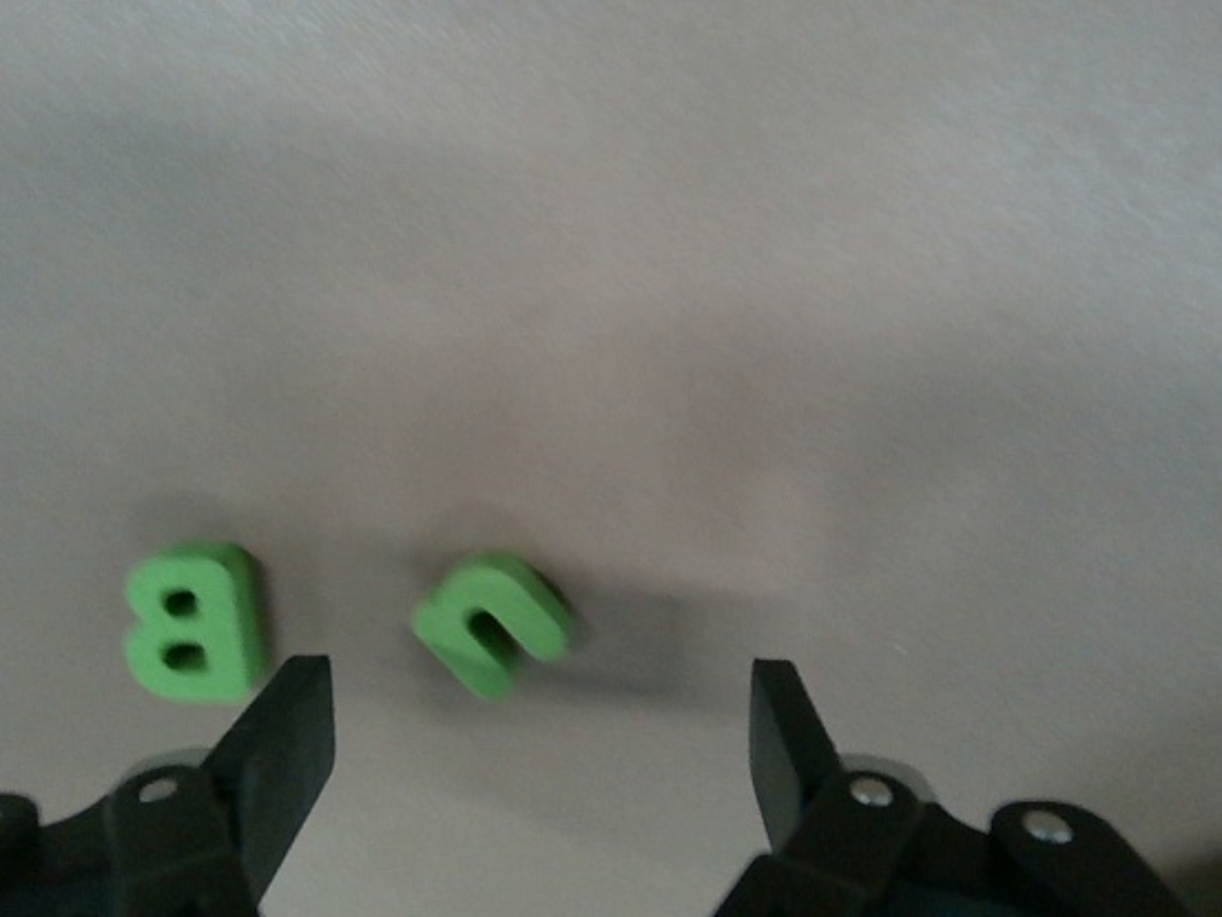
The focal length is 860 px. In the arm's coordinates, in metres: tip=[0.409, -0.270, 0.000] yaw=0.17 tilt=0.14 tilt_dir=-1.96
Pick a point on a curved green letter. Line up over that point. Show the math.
Curved green letter: pixel (494, 623)
Where the gripper would land: (546, 689)
Gap right in the image ~ -0.010 m
Gap up in the image ~ 0.015 m
Image right, in the arm's axes = (cos(yaw), sin(yaw)) = (cos(0.17), sin(0.17)) = (0.986, 0.169)
Image up, in the arm's axes = (-sin(yaw), cos(yaw)) = (-0.169, 0.986)
Move = gap right * image right + gap up * image up = -0.010 * (0.986, 0.169) + 0.015 * (-0.169, 0.986) = (-0.012, 0.013) m
Goal = tip + move = (0.409, -0.270) + (-0.012, 0.013) = (0.397, -0.257) m
Distance to move = sqrt((-0.012)**2 + 0.013**2) = 0.018 m
Already lined up (within 0.02 m)? 0.018 < 0.02, so yes
